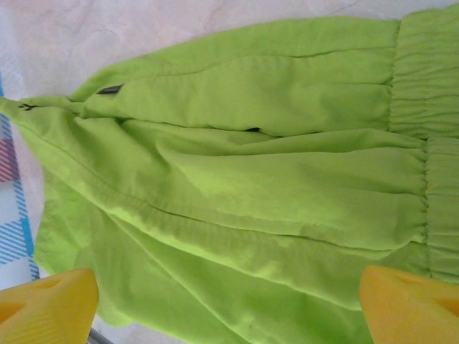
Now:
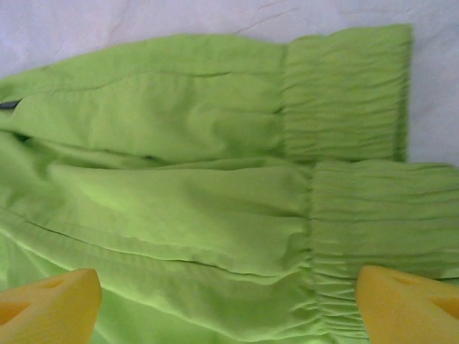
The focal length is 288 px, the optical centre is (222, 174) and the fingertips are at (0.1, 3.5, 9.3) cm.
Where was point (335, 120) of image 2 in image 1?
[450, 86]
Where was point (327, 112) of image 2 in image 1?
[442, 79]
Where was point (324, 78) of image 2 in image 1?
[441, 46]
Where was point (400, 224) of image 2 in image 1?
out of view
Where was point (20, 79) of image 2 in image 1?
[121, 66]
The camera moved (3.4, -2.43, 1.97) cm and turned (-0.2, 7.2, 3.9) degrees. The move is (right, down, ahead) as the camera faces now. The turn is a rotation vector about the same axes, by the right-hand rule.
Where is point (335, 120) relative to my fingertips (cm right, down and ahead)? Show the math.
In image 1: (450, 86)
Lens distortion: small
With the camera's turn undone = (450, 86) rotated by (0.2, -7.2, -3.9) degrees = (391, 79)
Parallax in x = 391 - 335 = 56 px
Pixels from centre = 391 - 222 = 169 px
Depth = (focal length * move right - pixels from centre * move ahead) / parallax = (288 * 3.4 - 169 * 1.97) / 56 = (979.2 - 332.93) / 56 = 646.27 / 56 = 11.5 cm
Right of the camera = (x - centre x) * depth / focal length = (335 - 222) * 11.5 / 288 = 4.5 cm
Down from the camera = (y - centre y) * depth / focal length = (120 - 174) * 11.5 / 288 = -2.2 cm
From the fingertips = (right, down, depth) - fingertips = (4.5, -2.2, 11.5) - (0.1, 3.5, 9.3) = (4.4, -5.7, 2.2) cm
Between the fingers? no
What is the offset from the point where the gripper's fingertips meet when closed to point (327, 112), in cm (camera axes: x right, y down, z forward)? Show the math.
In image 1: (442, 79)
Lens distortion: small
With the camera's turn undone = (442, 79) rotated by (0.2, -7.2, -3.9) degrees = (383, 73)
Parallax in x = 383 - 327 = 56 px
Pixels from centre = 383 - 222 = 161 px
Depth = (focal length * move right - pixels from centre * move ahead) / parallax = (288 * 3.4 - 161 * 1.97) / 56 = (979.2 - 317.17) / 56 = 662.03 / 56 = 11.8 cm
Right of the camera = (x - centre x) * depth / focal length = (327 - 222) * 11.8 / 288 = 4.3 cm
Down from the camera = (y - centre y) * depth / focal length = (112 - 174) * 11.8 / 288 = -2.5 cm
From the fingertips = (right, down, depth) - fingertips = (4.3, -2.5, 11.8) - (0.1, 3.5, 9.3) = (4.2, -6.0, 2.5) cm
Between the fingers? no
